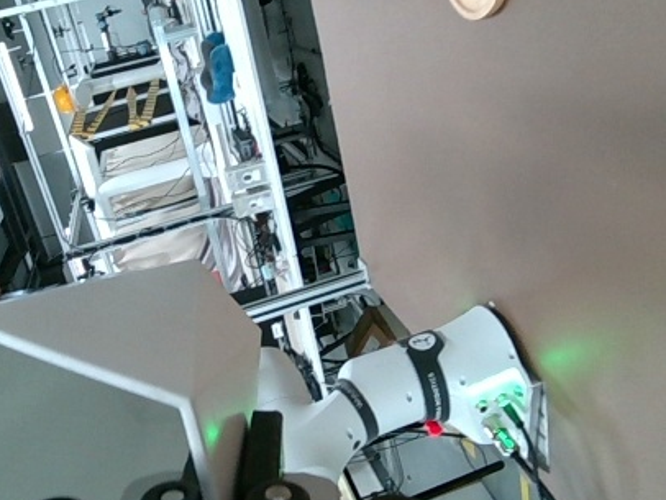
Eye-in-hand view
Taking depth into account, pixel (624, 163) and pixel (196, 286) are 21.1 inches apart.
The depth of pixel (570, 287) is 29.7 inches.
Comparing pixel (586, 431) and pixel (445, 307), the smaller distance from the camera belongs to pixel (586, 431).
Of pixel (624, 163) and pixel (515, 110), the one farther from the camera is pixel (515, 110).
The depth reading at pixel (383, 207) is 53.1 inches.
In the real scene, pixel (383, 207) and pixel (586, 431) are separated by 25.5 inches, point to point.
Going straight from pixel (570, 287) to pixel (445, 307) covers 16.7 inches.
